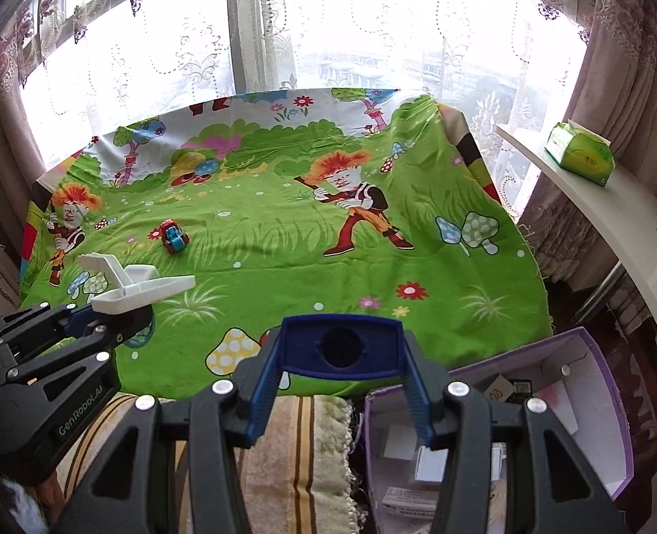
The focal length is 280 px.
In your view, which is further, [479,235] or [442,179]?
[442,179]

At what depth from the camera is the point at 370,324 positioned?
0.107 meters

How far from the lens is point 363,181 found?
46.0 cm

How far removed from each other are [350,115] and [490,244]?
0.415 meters

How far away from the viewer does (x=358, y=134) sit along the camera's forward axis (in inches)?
20.40

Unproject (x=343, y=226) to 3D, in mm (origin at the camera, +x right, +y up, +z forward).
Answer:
(20, 58, 387)

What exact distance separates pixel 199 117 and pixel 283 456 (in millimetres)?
681

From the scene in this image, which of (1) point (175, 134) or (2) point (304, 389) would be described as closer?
(2) point (304, 389)

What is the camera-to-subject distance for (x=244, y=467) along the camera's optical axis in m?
0.133

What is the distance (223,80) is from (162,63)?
175 millimetres

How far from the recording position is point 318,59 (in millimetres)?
523

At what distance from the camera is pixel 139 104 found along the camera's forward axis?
1.688ft

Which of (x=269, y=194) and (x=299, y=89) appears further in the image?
(x=299, y=89)

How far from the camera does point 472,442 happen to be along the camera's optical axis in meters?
0.050

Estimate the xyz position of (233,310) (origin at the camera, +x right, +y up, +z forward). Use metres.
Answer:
(-0.108, -0.049, 0.297)

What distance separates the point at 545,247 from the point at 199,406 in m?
1.156

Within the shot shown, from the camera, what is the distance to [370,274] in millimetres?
325

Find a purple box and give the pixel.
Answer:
(589, 387)
